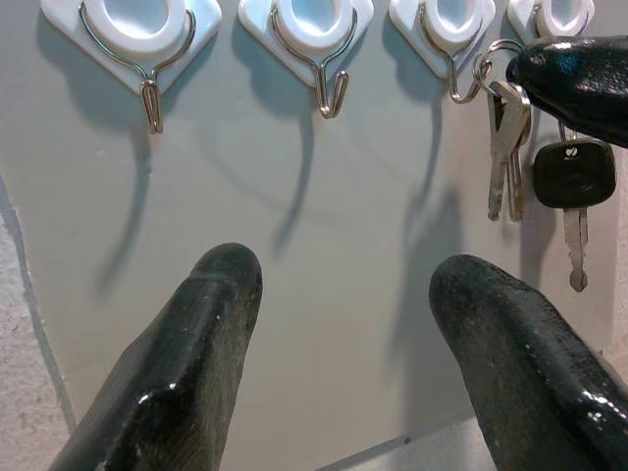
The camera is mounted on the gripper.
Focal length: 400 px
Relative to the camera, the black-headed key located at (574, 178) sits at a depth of 19.7 cm.
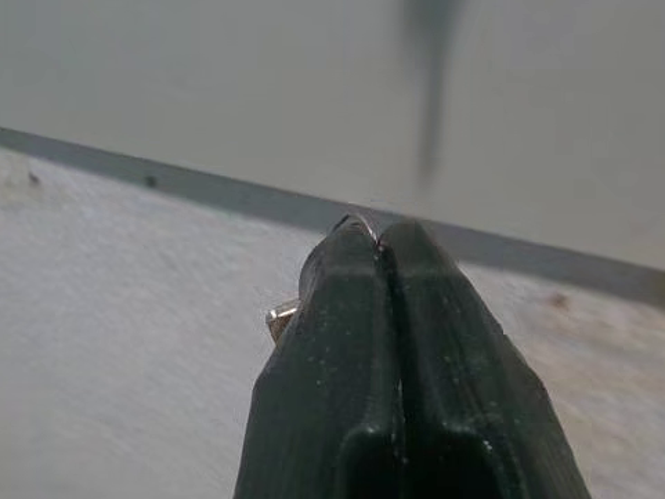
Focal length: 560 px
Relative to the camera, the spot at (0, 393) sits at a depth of 24.5 cm.
